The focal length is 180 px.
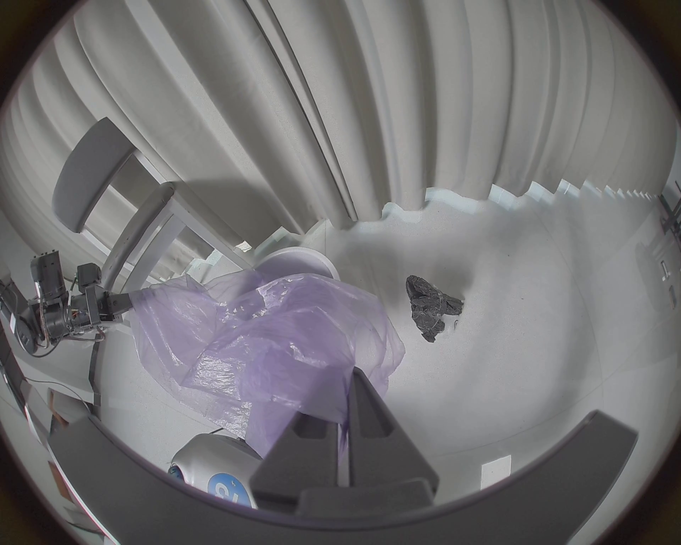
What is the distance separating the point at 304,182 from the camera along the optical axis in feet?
1.76

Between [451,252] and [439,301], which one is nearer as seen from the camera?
[439,301]

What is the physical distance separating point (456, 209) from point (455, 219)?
0.05m

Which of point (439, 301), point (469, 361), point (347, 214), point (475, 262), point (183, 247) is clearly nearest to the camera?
point (439, 301)

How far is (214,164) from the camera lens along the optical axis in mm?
441

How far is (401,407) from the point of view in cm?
34.7

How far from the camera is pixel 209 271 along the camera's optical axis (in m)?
0.82

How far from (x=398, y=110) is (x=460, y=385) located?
0.64 m

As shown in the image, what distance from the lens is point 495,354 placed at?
1.081 ft

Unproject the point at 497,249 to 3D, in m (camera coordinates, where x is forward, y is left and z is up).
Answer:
(0.442, -0.472, 0.070)

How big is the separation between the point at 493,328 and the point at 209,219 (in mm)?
952

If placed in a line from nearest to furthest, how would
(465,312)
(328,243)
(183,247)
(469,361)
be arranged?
(469,361) → (465,312) → (328,243) → (183,247)

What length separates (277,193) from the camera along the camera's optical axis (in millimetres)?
513

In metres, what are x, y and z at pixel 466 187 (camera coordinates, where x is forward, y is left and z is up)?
(0.491, -0.413, 0.280)

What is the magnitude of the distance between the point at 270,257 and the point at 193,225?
0.22 meters

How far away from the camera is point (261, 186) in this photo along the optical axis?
1.667 feet

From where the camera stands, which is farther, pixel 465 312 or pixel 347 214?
pixel 347 214

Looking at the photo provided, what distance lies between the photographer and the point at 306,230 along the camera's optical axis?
2.185ft

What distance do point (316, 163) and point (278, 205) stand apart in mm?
203

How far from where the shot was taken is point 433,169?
1.712ft

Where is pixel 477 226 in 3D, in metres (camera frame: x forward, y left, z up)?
(0.498, -0.445, 0.152)

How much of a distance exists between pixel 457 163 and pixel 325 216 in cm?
48.3

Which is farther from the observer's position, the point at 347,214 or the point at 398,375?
the point at 347,214
